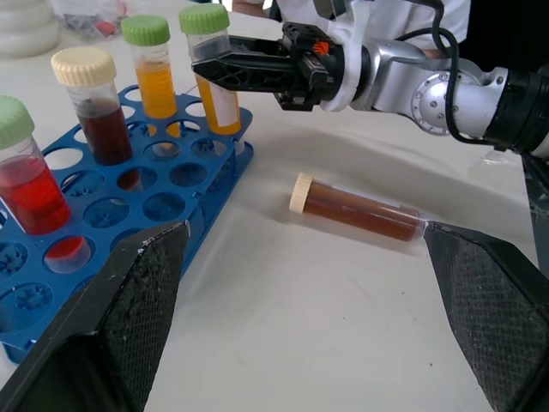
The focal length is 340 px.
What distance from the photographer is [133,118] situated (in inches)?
11.40

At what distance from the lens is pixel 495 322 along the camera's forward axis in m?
0.069

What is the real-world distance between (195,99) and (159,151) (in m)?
0.080

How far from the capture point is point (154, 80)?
0.273 m

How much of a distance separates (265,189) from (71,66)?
17.2 cm

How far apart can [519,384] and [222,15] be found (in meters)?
0.243

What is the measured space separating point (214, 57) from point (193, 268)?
0.495 feet

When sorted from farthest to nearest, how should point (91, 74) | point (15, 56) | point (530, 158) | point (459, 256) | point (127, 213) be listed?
point (15, 56)
point (530, 158)
point (127, 213)
point (91, 74)
point (459, 256)

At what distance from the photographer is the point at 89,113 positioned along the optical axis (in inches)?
8.59

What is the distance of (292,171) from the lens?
332 millimetres

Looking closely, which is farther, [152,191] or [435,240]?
[152,191]

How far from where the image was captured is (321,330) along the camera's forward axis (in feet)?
0.725

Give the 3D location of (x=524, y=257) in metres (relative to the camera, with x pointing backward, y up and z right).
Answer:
(-0.069, -0.010, 0.051)

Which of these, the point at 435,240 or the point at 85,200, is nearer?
the point at 435,240

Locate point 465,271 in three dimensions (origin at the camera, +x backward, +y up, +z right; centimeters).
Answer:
(-7.9, -1.5, 4.5)

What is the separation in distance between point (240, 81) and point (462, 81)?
166 millimetres

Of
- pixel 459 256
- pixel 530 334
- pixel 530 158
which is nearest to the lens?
pixel 530 334

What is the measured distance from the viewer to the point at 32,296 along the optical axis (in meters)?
0.186

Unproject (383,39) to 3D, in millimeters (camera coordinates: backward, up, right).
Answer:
(-260, 129, 84)

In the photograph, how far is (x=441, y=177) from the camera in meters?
0.349

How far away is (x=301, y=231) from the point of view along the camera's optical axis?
280 millimetres

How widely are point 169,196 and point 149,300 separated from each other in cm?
17.6

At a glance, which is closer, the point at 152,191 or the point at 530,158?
the point at 152,191
